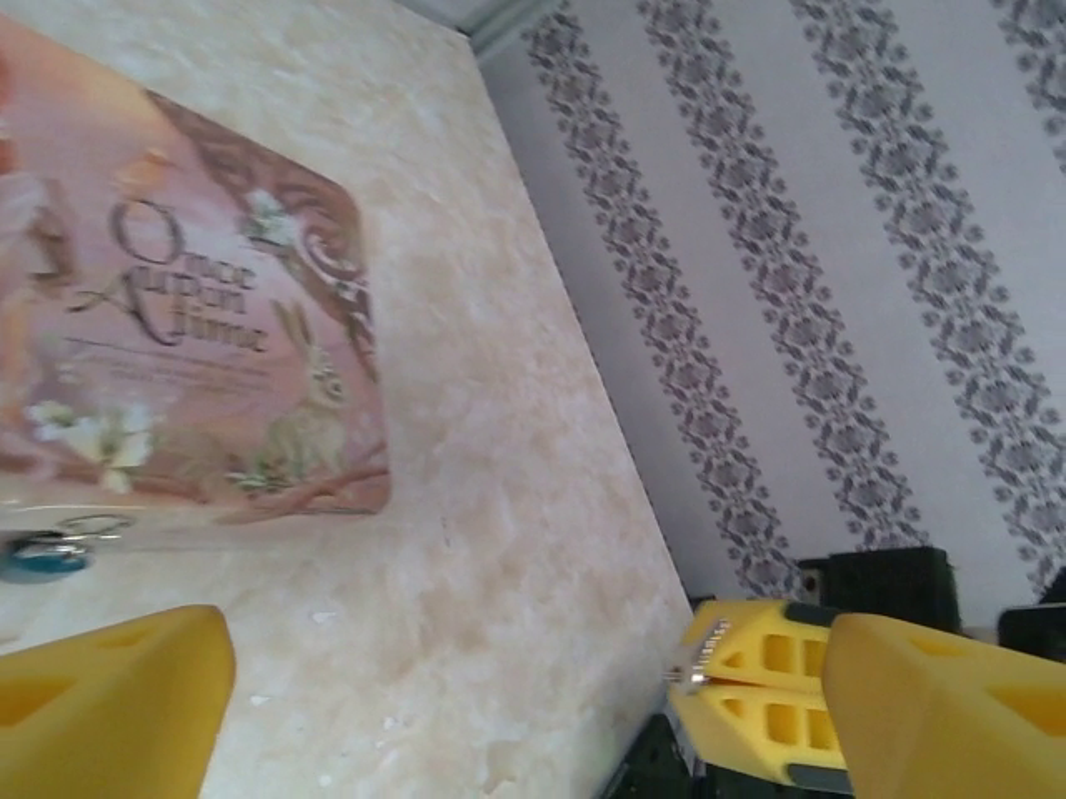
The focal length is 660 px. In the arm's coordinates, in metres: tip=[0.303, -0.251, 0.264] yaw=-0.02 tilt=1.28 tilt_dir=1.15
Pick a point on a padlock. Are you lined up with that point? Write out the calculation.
Padlock: at (37, 558)
Going straight down, the gripper lands: left of the picture
Gap right in the picture ≈ -0.011 m, ignoring height (the point only appears right of the landing spot because of the viewpoint)
Gap up in the picture ≈ 0.060 m
Picture right, in the arm's axes = (cos(yaw), sin(yaw)) = (cos(-0.02), sin(-0.02)) = (1.000, -0.020)
Picture up, in the arm's axes = (-sin(yaw), cos(yaw)) = (0.020, 1.000)
Move = gap right * picture right + gap up * picture up = -0.011 * (1.000, -0.020) + 0.060 * (0.020, 1.000) = (-0.010, 0.060) m
Goal = tip + move = (0.303, -0.251) + (-0.010, 0.060) = (0.293, -0.191) m
Length of the move = sqrt((-0.010)^2 + 0.060^2) = 0.061 m
Lined up (within 0.02 m)? 0.061 >= 0.02, so no
